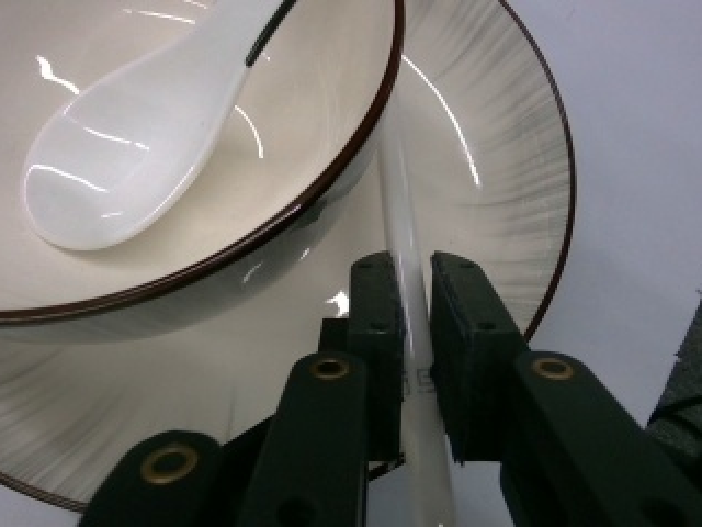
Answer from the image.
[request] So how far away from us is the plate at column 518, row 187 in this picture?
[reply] 5.2 inches.
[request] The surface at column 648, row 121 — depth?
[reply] 6.4 inches.
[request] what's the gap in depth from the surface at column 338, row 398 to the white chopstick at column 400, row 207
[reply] 1.7 inches.
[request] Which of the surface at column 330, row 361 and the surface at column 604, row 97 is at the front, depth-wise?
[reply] The surface at column 330, row 361.
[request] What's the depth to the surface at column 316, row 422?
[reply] 2.3 inches.
